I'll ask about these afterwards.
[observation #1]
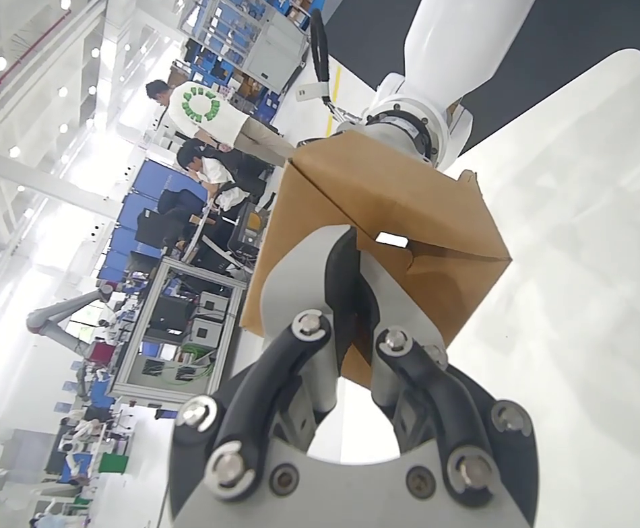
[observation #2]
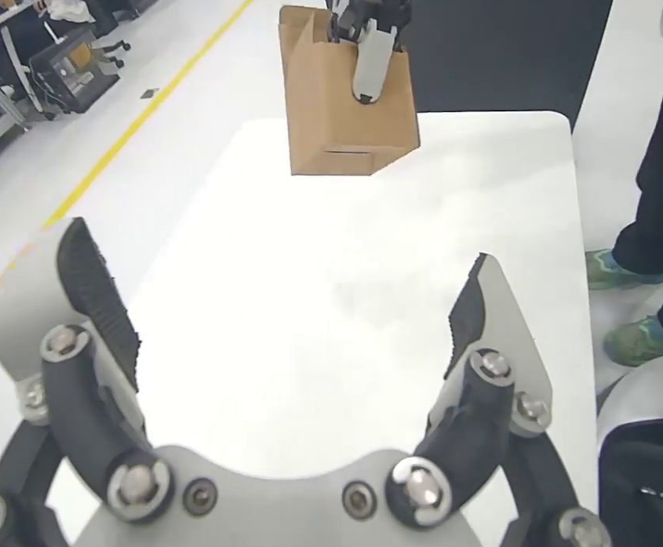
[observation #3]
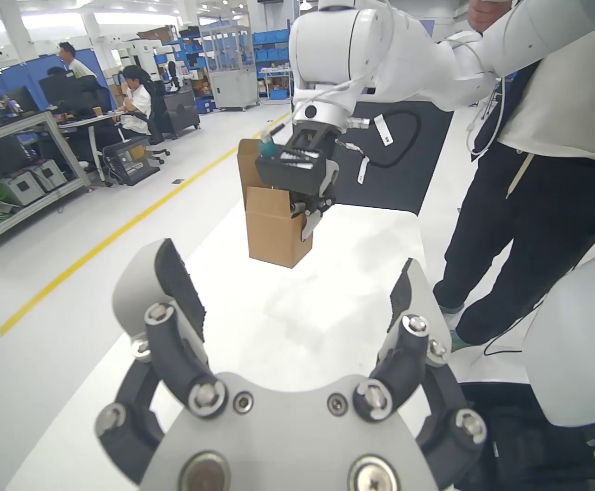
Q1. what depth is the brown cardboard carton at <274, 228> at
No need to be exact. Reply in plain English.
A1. Somewhere near 0.3 m.

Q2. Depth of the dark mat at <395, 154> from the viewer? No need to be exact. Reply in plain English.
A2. Roughly 1.1 m from the viewpoint.

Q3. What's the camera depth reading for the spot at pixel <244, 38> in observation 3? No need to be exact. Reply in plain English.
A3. Roughly 5.1 m from the viewpoint.

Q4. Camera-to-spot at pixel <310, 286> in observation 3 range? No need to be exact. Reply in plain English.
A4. Close to 0.5 m.

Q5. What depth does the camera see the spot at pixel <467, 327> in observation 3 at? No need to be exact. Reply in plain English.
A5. It's about 0.9 m away.

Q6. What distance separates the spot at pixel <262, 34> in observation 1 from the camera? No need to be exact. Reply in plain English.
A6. Estimated at 5.0 m.

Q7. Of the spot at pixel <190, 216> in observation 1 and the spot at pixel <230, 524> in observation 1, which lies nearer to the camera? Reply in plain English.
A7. The nearer one is the spot at pixel <230, 524> in observation 1.

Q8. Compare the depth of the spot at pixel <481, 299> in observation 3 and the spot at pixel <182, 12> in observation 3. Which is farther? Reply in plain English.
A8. That would be the spot at pixel <182, 12> in observation 3.

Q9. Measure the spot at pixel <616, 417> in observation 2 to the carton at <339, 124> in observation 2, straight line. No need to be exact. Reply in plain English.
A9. Close to 0.8 m.

